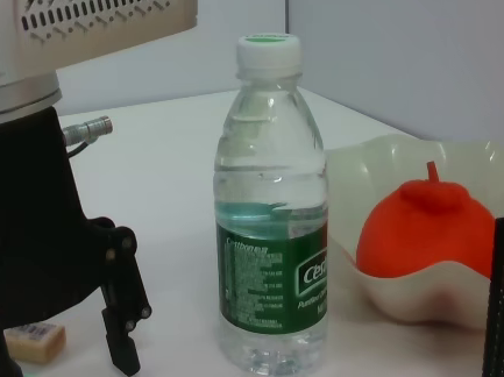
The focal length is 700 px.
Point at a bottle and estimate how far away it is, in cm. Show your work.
Location: (271, 215)
Opposite edges: (215, 208), (326, 203)
Size in pixels = √((326 − 215)² + (208 − 203)²) = 111 px
Real size ≈ 5.7 cm
Distance = focal length × real size / size in pixels = 700 × 5.7 / 111 = 35.9 cm
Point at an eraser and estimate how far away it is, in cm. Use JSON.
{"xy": [37, 346], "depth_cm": 38.8}
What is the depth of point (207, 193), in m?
0.611
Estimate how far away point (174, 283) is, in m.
0.468
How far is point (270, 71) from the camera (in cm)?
34.1
